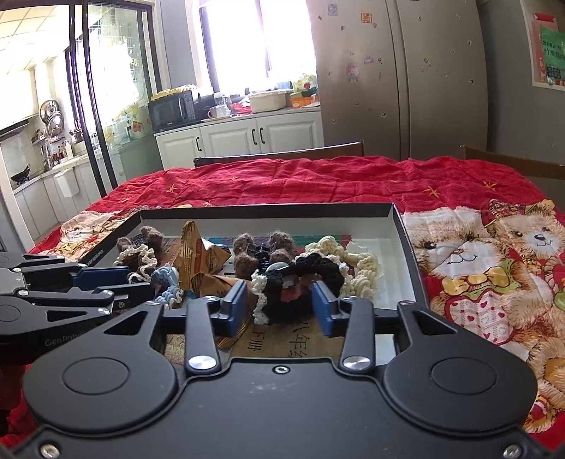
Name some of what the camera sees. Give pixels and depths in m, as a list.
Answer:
- shallow black-rimmed box (405, 240): 0.193 m
- cream knitted scrunchie (363, 268): 0.196 m
- red bear-print quilt (476, 254): 0.207 m

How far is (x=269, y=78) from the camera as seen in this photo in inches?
75.45

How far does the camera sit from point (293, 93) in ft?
5.540

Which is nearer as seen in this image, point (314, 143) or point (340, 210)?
point (340, 210)

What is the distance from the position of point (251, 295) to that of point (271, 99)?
1.761m

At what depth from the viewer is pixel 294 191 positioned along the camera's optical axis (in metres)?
0.399

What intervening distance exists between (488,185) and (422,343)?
416mm

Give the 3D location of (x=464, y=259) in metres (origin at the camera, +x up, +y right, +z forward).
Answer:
(-0.036, 0.176, 0.206)

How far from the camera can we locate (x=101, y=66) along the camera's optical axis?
56.77 inches

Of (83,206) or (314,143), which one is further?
(83,206)

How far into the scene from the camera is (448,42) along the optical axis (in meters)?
0.851

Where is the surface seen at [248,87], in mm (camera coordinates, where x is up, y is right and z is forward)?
(1120, -262, 1974)

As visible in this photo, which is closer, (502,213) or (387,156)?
(502,213)

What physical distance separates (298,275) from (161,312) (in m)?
0.115

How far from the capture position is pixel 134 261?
0.228m

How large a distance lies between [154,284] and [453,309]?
0.244 metres

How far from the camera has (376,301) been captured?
0.595 ft

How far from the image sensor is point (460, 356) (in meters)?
0.049
